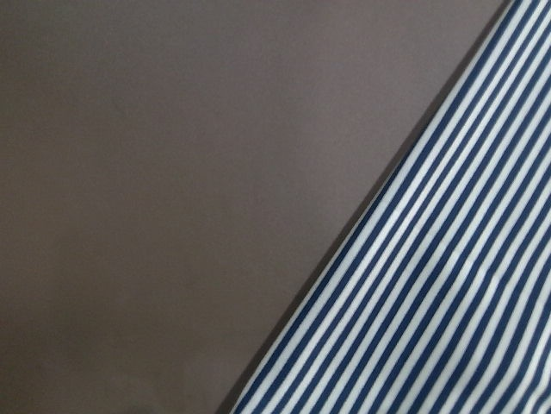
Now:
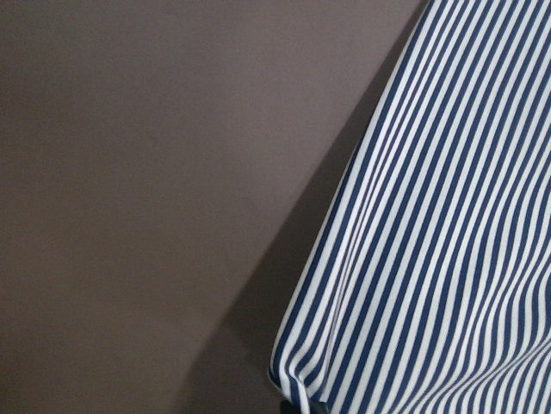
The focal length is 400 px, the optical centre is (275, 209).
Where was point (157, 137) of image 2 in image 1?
[129, 113]
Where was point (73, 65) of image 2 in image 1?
[42, 18]
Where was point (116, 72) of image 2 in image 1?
[92, 30]
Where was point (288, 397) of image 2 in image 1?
out of view
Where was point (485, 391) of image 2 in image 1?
out of view
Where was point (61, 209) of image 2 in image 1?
[4, 186]
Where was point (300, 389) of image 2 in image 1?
out of view
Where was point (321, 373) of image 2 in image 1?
out of view
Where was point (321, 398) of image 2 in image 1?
out of view
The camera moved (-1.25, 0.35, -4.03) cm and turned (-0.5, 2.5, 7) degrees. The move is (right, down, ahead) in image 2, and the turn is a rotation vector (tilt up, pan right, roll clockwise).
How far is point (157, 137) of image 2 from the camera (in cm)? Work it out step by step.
Match in image 1: (129, 113)
Lens distortion: small
With the camera's turn undone = (129, 113) rotated by (0.5, -2.5, -7) degrees = (97, 128)
Shift in x = 97 - 157 = -60 px
Pixels from centre = 97 - 275 = -178 px
Depth = (focal length * move right - pixels from centre * move ahead) / shift = (400 * (-1.25) - (-178) * (-4.03)) / (-60) = (-500 - 717.34) / (-60) = -1217.34 / (-60) = 20.3 cm
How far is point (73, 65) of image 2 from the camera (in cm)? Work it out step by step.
Match in image 1: (42, 18)
Lens distortion: small
With the camera's turn undone = (42, 18) rotated by (0.5, -2.5, -7) degrees = (-6, 40)
Shift in x = -6 - 73 = -79 px
Pixels from centre = -6 - 275 = -281 px
Depth = (focal length * move right - pixels from centre * move ahead) / shift = (400 * (-1.25) - (-281) * (-4.03)) / (-79) = (-500 - 1132.43) / (-79) = -1632.43 / (-79) = 20.7 cm
